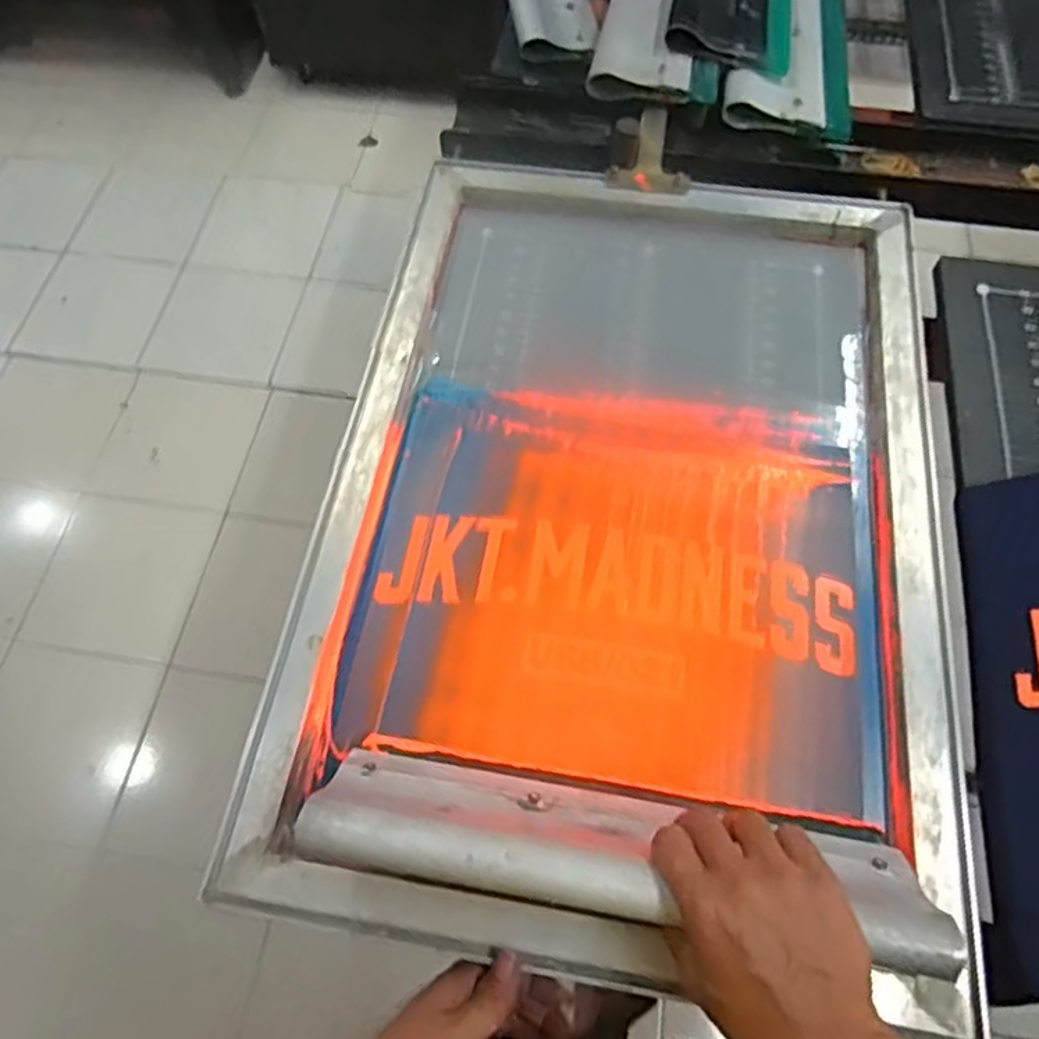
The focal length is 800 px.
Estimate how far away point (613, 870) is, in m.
0.433
